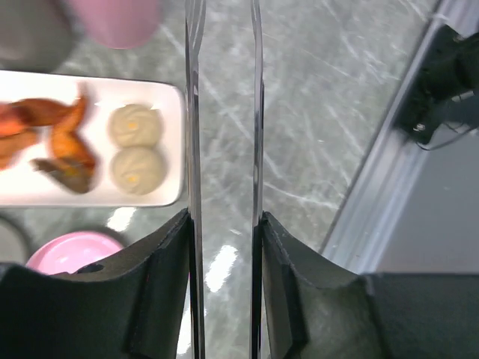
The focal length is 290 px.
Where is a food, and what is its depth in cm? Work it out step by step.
Location: (137, 166)
Opposite edges: (111, 170), (165, 170)
Apparent size = 165 − 111 = 54 px
True size ≈ 5.9 cm
Distance from the camera = focal length × true size / apparent size = 290 × 5.9 / 54 = 31.7 cm
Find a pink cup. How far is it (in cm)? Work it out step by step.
Location: (120, 24)
Opposite edges: (83, 24), (158, 24)
Apparent size = 158 − 83 = 75 px
True size ≈ 9.0 cm
Distance from the camera = focal length × true size / apparent size = 290 × 9.0 / 75 = 34.8 cm
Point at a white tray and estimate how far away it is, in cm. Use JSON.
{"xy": [24, 186], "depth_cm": 33.5}
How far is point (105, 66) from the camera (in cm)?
37.5
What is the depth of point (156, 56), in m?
0.389
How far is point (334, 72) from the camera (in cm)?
44.3
